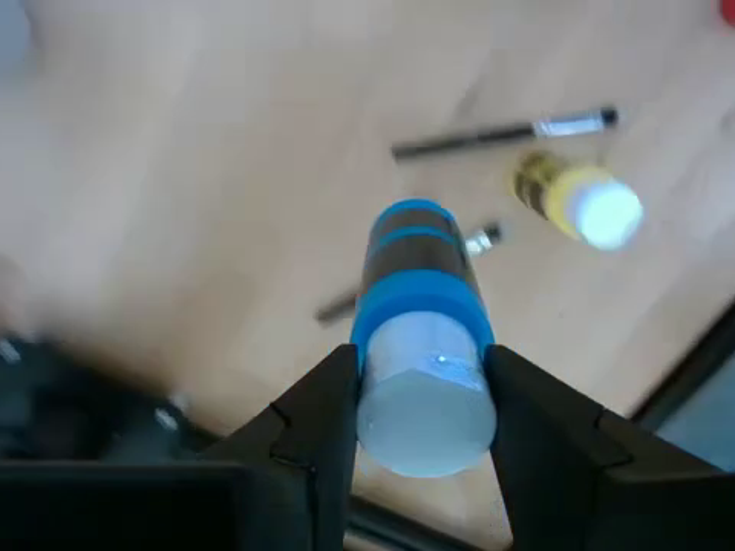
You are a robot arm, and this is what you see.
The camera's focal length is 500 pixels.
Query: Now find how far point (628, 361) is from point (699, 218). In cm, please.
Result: Around 10.9 centimetres.
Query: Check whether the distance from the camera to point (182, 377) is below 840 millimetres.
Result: Yes.
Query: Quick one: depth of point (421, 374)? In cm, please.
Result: Around 8.7 centimetres.
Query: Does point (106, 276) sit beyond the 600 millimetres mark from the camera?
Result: No.
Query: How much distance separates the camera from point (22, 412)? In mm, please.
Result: Around 298 millimetres.
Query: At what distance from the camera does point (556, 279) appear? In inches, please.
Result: Around 12.9 inches.
